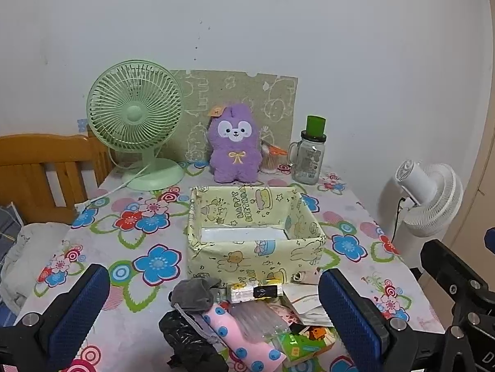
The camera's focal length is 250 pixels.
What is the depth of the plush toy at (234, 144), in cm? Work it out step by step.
Real size ≈ 13.0 cm
Edges: (212, 146), (259, 142)
Apparent size = √((259 − 212)² + (146 − 142)²) = 47 px
Depth = focal length × real size / apparent size = 250 × 13.0 / 47 = 69.1 cm
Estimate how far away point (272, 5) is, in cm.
54.9
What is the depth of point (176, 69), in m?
0.65
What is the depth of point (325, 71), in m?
0.64
